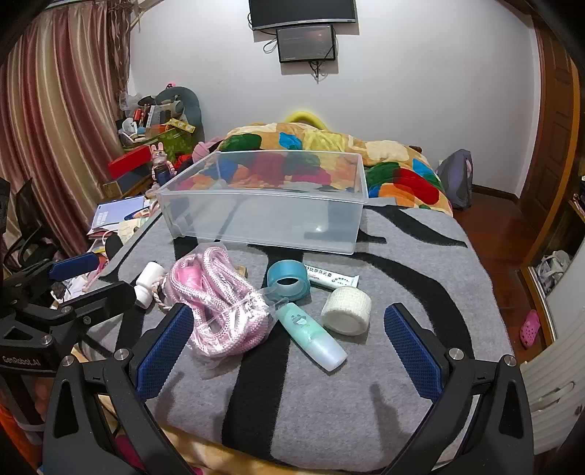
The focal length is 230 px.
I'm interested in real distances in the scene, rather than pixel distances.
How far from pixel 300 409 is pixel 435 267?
20.5cm

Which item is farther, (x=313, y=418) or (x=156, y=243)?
(x=156, y=243)

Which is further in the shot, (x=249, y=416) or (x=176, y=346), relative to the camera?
(x=249, y=416)

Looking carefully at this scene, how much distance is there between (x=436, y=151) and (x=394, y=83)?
64.3 centimetres

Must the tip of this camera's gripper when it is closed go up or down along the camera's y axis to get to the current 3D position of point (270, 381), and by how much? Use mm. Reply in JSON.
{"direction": "down", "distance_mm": 70}

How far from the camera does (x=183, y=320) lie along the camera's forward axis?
0.10 meters

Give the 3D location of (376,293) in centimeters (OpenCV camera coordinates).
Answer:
(8.8, 5.0, 20.7)

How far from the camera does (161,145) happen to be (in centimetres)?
106.1

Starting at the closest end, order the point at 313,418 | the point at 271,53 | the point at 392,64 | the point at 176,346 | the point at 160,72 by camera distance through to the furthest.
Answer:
the point at 176,346
the point at 313,418
the point at 392,64
the point at 271,53
the point at 160,72

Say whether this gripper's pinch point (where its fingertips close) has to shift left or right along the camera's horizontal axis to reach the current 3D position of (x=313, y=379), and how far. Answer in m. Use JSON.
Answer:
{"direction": "right", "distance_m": 0.019}

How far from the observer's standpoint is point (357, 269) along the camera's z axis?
23.3 cm

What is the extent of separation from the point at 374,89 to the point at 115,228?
1771mm

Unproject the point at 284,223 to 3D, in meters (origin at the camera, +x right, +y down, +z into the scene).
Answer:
(-0.003, -0.021, 0.243)

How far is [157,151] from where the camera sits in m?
1.03

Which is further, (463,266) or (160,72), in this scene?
(160,72)

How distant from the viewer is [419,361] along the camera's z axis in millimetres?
69

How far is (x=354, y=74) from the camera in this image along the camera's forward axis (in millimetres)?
1230

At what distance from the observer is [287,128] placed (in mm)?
845

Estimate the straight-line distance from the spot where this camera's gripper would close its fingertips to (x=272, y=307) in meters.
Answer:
0.05

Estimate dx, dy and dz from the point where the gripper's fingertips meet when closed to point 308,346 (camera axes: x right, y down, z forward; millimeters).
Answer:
(15, 44, 34)

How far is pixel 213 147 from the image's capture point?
3.044 ft

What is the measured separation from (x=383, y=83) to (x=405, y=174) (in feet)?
3.73

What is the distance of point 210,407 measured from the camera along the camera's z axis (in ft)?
0.43

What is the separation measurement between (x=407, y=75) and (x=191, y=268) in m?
1.80

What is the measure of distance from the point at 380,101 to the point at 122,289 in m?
1.79

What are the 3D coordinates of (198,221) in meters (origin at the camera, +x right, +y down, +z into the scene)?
(-0.114, -0.027, 0.275)

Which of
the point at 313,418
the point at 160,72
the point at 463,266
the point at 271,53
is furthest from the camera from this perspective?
the point at 160,72
